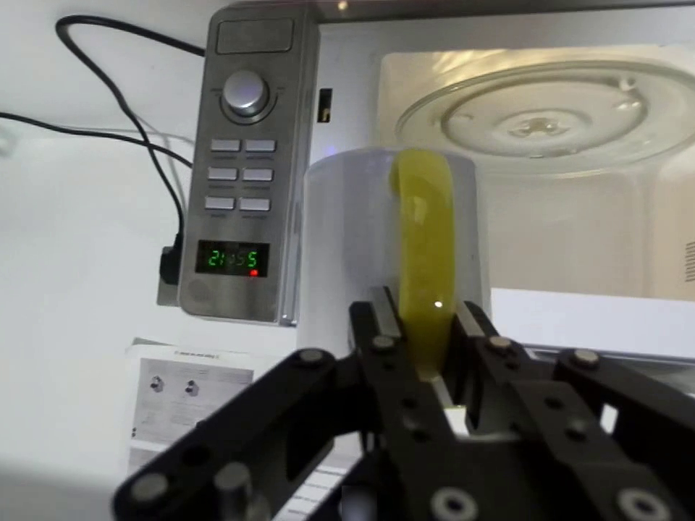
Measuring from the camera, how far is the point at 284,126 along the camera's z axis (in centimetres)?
35.6

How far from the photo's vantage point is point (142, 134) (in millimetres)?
661

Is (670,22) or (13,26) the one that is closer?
(670,22)

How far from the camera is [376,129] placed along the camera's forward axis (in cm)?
37.7

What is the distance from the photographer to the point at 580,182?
2.026 feet

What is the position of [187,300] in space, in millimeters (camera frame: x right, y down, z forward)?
(-116, 29, 352)

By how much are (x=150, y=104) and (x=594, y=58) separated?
490 mm

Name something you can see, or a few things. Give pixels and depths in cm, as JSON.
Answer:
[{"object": "yellow handle", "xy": [427, 231], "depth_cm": 15.0}]

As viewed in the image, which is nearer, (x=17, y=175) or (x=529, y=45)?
(x=529, y=45)

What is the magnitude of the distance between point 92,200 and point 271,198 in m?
0.519

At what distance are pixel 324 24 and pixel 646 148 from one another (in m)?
0.341

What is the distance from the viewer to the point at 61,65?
519mm

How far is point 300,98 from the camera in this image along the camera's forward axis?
0.362 metres

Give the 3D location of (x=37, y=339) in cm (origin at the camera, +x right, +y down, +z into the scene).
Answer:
(-47.5, 12.1, 73.0)

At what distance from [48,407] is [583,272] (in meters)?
0.762

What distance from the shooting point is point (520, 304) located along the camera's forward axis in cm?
34.8

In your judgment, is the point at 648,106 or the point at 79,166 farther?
the point at 79,166

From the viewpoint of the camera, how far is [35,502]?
2.280 feet
